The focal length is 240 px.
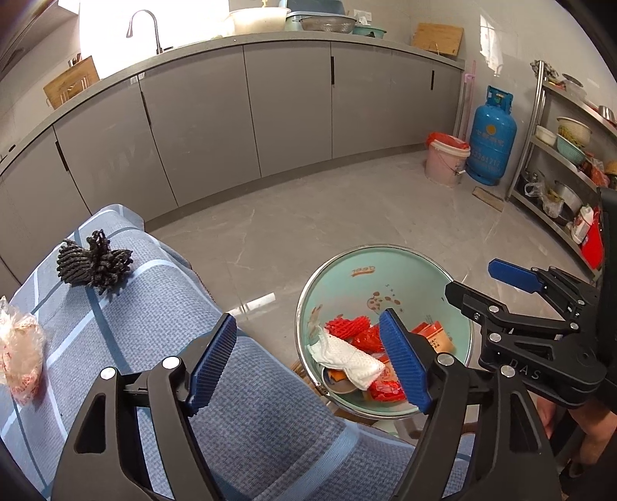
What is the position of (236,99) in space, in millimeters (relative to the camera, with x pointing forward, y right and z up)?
(789, -277, 621)

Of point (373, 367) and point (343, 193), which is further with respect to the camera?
point (343, 193)

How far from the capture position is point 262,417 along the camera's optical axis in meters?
0.103

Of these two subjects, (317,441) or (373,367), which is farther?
(373,367)

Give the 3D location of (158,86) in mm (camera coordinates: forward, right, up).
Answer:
(593, -548, 621)

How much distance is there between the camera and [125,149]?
67.9cm

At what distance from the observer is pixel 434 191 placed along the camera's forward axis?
1129 mm

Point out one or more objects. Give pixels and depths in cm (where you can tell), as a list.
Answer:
- blue checked tablecloth (247, 385): 11.7 cm
- rough black foam net (95, 262)
- woven blue checked cloth (251, 405): 10.8 cm
- crinkled plastic bag (19, 347)

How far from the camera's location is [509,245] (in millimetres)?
843

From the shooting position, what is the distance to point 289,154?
1.082 m

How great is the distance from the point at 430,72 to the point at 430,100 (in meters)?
0.210

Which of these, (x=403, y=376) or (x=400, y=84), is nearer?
(x=403, y=376)

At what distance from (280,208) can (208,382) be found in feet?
3.312

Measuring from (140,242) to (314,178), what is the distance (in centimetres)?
109.2

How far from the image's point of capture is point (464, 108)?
1252 mm

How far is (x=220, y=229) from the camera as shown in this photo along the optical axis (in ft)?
3.199

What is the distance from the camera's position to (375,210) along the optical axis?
101.8 centimetres

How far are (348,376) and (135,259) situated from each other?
0.898 feet
